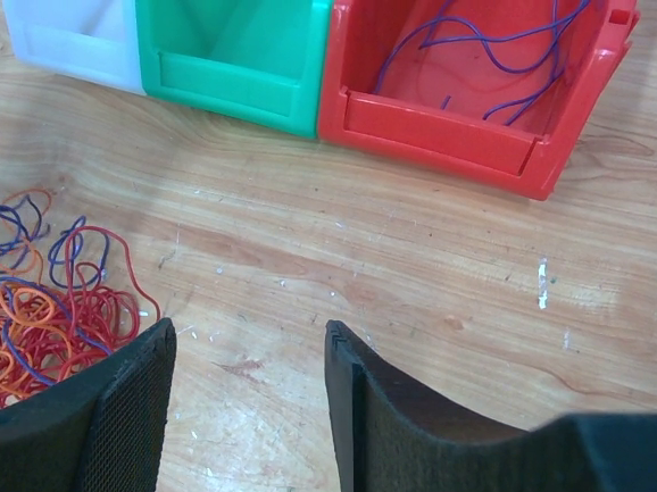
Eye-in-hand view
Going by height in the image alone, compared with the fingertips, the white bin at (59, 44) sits higher.
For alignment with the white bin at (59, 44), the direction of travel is left.
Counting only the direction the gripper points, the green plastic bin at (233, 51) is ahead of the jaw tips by 25 centimeters.
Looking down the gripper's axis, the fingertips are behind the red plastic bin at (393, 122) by 13 centimeters.
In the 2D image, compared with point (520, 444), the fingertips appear higher.
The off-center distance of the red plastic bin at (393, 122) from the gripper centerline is 7 centimeters right.
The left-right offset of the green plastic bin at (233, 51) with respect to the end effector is 2 centimeters left.
